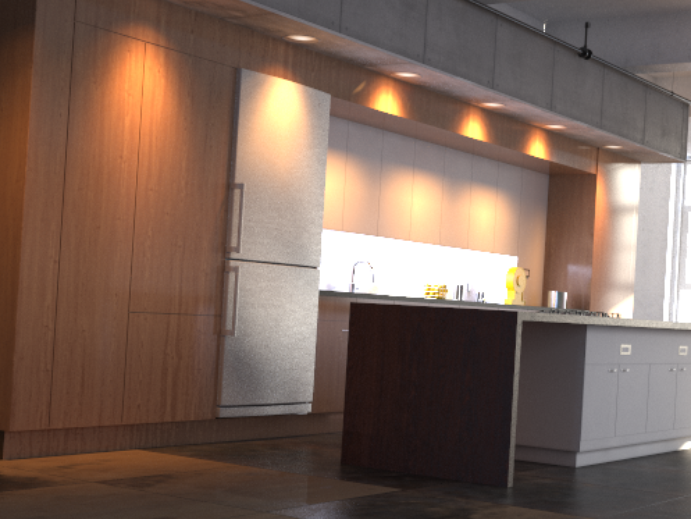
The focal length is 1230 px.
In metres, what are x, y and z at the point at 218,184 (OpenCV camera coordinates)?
(-0.81, -0.48, 8.02)

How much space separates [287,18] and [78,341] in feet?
7.84

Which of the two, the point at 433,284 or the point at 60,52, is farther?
the point at 433,284

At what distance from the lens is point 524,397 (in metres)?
7.85

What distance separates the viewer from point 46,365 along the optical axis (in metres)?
6.95

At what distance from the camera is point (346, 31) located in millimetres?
8246

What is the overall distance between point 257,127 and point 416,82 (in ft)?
6.22

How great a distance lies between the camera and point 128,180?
7.40 m

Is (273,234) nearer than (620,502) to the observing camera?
No

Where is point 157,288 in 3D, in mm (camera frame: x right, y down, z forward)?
(-1134, 180, 7609)

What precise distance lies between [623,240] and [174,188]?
6652 mm

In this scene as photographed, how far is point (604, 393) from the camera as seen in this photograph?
25.7 feet

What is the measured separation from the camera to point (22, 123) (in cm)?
686

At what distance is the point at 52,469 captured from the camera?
651 cm

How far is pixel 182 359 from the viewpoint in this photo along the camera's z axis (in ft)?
25.6

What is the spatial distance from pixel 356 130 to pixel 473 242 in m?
2.08

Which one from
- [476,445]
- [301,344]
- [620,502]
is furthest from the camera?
[301,344]

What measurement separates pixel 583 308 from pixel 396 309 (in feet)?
18.7

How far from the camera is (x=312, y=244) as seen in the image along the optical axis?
343 inches

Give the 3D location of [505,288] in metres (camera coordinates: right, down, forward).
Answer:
(1.61, 0.29, 12.34)

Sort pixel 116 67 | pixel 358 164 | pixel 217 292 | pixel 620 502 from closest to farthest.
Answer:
pixel 620 502 < pixel 116 67 < pixel 217 292 < pixel 358 164

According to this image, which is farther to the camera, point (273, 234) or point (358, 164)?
point (358, 164)

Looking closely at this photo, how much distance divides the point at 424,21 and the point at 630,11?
3709 mm
